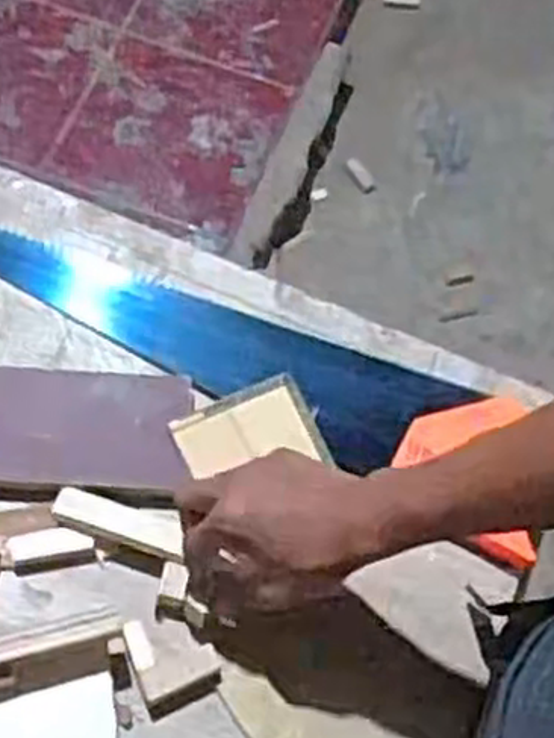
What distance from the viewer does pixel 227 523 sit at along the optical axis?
65.3 centimetres

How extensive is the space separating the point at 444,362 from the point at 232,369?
6.58 inches

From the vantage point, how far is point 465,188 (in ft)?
5.998

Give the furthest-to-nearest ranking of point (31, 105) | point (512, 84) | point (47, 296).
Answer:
point (512, 84) → point (31, 105) → point (47, 296)

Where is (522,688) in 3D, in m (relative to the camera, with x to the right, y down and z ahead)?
(0.123, 0.160, 0.550)

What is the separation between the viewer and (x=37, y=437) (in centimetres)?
77.0

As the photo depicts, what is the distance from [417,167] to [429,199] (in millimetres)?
61

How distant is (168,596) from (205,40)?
1202 millimetres

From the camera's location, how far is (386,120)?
1.825 meters

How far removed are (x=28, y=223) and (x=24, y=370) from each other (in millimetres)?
137

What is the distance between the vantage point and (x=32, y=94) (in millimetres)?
1643

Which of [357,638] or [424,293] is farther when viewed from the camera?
[424,293]

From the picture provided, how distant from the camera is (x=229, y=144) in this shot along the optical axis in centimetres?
165.3

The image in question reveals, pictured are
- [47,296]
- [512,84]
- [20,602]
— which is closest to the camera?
[20,602]

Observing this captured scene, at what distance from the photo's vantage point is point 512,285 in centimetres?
174.4

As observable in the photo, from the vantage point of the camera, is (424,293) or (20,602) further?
(424,293)

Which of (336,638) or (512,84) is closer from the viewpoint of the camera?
(336,638)

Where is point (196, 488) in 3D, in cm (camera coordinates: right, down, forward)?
(-5.2, 7.7, 69.6)

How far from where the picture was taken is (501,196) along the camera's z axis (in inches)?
72.22

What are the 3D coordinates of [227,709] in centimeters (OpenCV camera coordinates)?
(-3.3, 22.8, 72.1)

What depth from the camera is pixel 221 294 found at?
86.2 centimetres

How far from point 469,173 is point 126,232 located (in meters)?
1.081

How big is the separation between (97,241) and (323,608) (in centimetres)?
34.2
